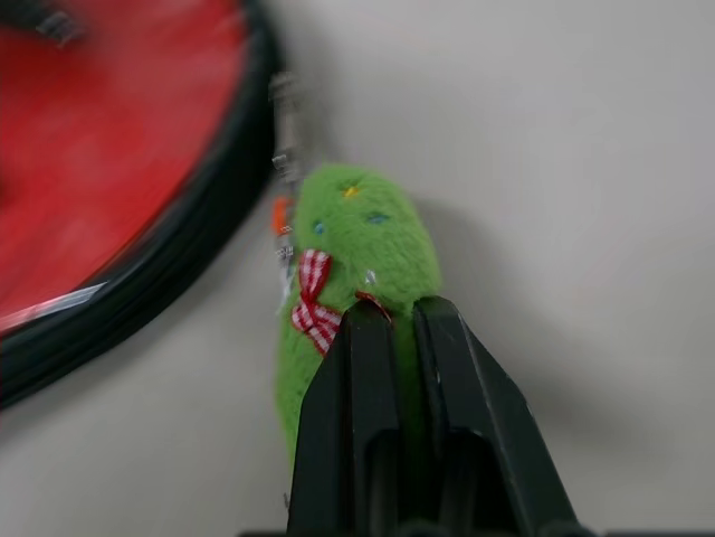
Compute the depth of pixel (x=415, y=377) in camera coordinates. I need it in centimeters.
I'd estimate 7.8 cm.
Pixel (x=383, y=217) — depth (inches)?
Around 3.8 in.
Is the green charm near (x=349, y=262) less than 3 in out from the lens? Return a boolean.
false
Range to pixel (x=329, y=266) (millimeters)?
Its depth is about 98 mm.
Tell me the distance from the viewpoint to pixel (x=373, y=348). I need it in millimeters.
It's 73 mm away.
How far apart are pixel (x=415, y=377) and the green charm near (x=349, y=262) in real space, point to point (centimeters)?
The distance is about 2.9 cm.
